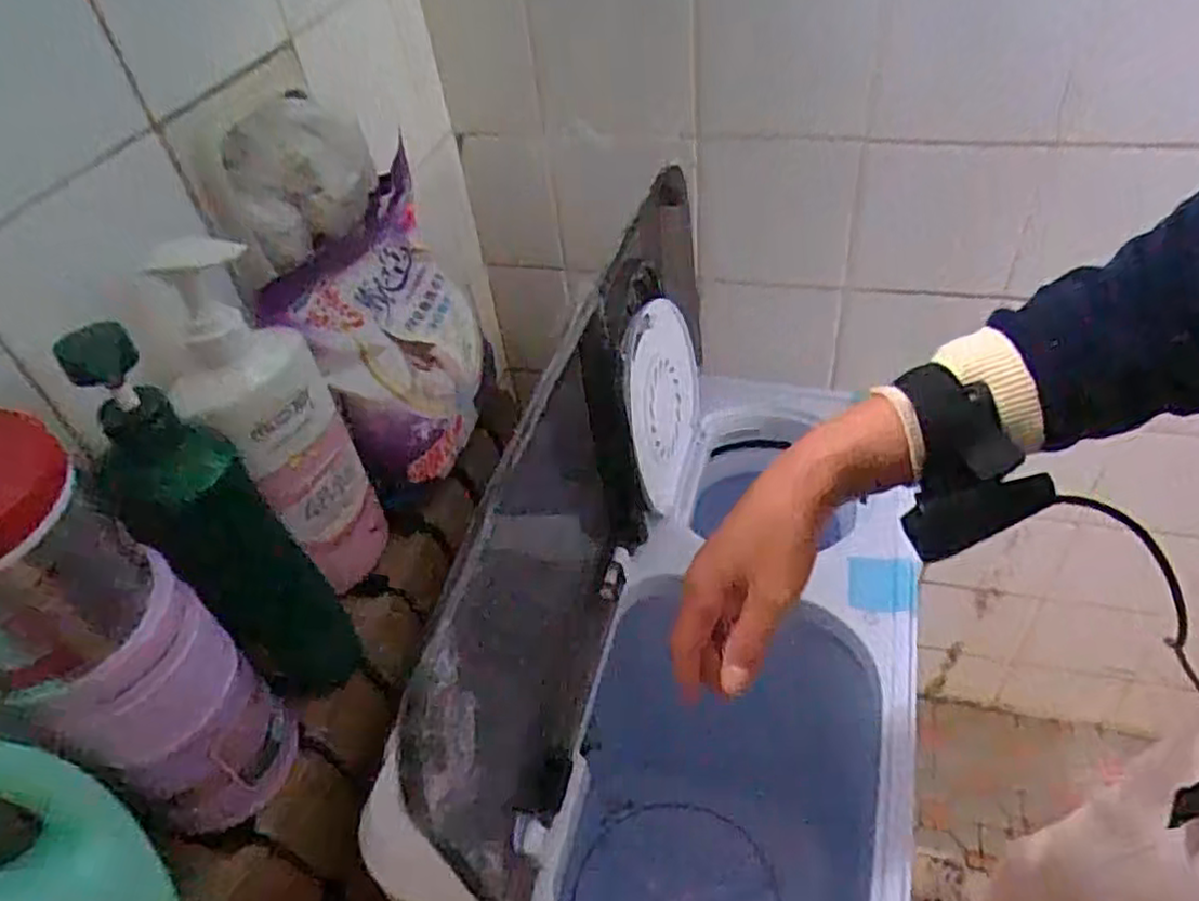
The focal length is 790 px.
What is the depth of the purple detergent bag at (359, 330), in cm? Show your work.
Opposite edges: (399, 136), (417, 483)
True size: about 27.5 cm
Size in pixels = sqrt((417 - 399)^2 + (483 - 136)^2) = 347 px
Distance = focal length * true size / size in pixels = 790 * 27.5 / 347 = 62.6 cm
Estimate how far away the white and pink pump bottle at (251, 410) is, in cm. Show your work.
Opposite edges: (158, 245), (367, 576)
True size: about 25.5 cm
Size in pixels = sqrt((367 - 158)^2 + (576 - 245)^2) = 391 px
Distance = focal length * true size / size in pixels = 790 * 25.5 / 391 = 51.5 cm
